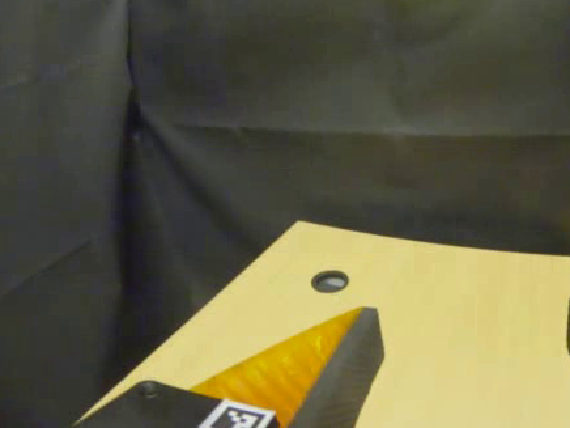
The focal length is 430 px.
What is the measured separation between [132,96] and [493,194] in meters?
0.860

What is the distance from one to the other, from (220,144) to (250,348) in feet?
1.751

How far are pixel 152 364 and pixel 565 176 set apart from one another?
2.340ft

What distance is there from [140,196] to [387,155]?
67.4cm

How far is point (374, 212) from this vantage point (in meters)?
0.801

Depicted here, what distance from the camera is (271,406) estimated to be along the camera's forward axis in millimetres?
95

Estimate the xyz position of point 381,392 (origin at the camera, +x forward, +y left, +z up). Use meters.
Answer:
(0.433, -0.085, -0.231)

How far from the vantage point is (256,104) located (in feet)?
2.651

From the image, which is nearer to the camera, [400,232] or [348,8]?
[348,8]

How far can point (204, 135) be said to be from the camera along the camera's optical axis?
92.9 cm

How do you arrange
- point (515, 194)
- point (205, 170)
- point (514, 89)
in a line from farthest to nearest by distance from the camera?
point (205, 170) > point (515, 194) > point (514, 89)

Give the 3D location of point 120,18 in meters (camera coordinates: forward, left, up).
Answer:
(0.859, 0.440, 0.465)

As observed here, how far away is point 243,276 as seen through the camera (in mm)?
684

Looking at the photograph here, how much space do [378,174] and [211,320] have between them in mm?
416

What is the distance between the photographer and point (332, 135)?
75.5cm

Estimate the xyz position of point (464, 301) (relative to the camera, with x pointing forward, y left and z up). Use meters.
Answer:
(0.533, -0.234, -0.146)

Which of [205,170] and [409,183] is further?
[205,170]

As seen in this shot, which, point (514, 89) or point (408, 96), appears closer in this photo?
point (514, 89)

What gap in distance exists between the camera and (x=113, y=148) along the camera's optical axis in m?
0.946

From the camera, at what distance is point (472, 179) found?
26.03 inches

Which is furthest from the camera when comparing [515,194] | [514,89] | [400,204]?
[400,204]

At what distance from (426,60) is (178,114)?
1.951 feet

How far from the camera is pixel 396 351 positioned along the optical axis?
0.485 metres
